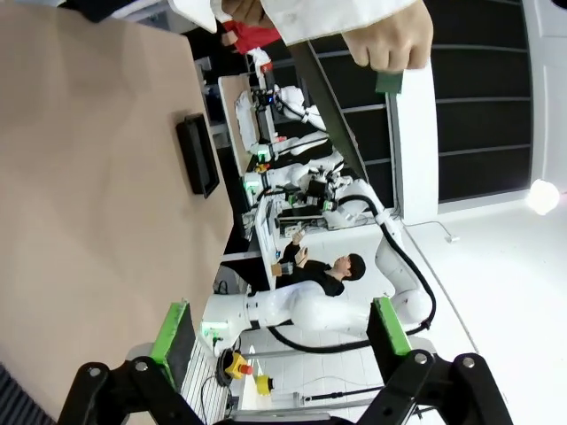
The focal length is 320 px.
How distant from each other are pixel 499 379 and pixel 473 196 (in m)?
3.676

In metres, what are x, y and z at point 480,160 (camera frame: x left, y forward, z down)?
(-3.382, 4.729, -0.970)

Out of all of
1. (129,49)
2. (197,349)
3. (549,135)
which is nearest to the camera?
(129,49)

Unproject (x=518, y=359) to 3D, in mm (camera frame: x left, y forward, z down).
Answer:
(-2306, 2314, 1388)

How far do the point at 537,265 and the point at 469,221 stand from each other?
4.947 feet

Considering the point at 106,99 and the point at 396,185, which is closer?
the point at 106,99

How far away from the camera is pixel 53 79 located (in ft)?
0.882

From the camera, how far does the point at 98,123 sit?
1.191ft

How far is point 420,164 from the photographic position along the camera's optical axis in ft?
15.323

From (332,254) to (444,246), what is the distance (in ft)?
5.531

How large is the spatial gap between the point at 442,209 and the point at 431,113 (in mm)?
1708

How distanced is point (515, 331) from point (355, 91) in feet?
12.754

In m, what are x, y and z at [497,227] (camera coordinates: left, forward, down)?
(-3.388, 4.297, 0.156)

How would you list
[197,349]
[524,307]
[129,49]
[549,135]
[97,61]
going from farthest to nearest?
[549,135] → [524,307] → [197,349] → [129,49] → [97,61]

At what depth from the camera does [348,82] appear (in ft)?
14.622

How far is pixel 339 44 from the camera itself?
418.5 centimetres

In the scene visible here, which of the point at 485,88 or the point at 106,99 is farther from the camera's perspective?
the point at 485,88

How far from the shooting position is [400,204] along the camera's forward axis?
5083 mm

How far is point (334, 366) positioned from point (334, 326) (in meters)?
2.255

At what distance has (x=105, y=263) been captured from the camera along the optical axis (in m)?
0.349

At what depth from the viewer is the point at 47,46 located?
0.822 feet

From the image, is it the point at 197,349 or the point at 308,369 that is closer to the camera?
the point at 197,349

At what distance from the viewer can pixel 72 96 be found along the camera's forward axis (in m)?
0.305
